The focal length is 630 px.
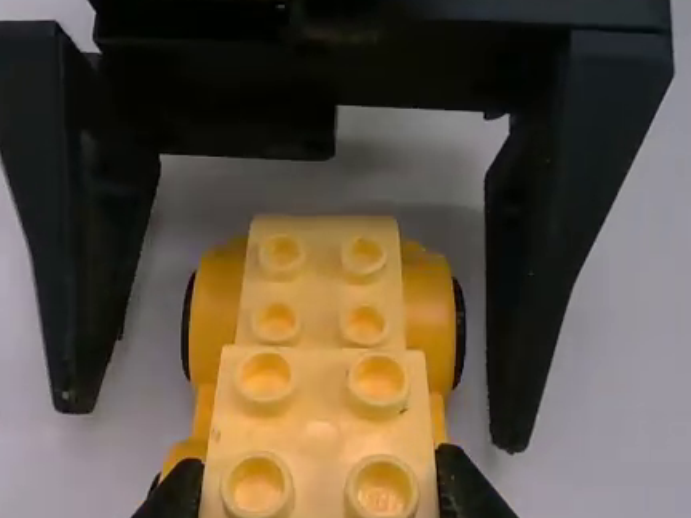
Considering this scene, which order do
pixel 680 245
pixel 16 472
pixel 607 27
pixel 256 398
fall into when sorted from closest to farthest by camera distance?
1. pixel 256 398
2. pixel 607 27
3. pixel 16 472
4. pixel 680 245

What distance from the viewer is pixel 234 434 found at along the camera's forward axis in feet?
0.303

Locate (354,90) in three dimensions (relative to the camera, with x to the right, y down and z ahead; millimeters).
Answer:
(2, -39, 144)

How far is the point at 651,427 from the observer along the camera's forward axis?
15.1 cm

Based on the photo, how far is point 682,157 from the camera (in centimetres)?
21.2

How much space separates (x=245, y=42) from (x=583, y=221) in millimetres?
76

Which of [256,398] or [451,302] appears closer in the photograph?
[256,398]

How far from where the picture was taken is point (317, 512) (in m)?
0.085

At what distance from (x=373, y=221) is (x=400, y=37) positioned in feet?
0.122

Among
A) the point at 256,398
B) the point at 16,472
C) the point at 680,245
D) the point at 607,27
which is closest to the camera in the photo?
the point at 256,398

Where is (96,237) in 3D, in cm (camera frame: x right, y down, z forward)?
(-5.3, -0.5, 13.1)

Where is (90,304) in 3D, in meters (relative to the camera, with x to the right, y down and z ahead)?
(-0.053, 0.009, 0.127)

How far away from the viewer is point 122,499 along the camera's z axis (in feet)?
0.438

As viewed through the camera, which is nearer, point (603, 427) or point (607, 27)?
point (607, 27)

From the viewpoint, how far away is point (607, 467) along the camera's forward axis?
0.145m

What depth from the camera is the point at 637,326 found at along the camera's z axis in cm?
16.9

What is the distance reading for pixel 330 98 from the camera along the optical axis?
0.149 metres

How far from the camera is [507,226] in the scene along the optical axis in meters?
0.134

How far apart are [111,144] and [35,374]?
6.2cm

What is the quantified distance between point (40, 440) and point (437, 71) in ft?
0.401

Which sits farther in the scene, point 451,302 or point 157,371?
point 157,371

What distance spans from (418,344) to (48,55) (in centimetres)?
9.2

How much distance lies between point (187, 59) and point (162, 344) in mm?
71
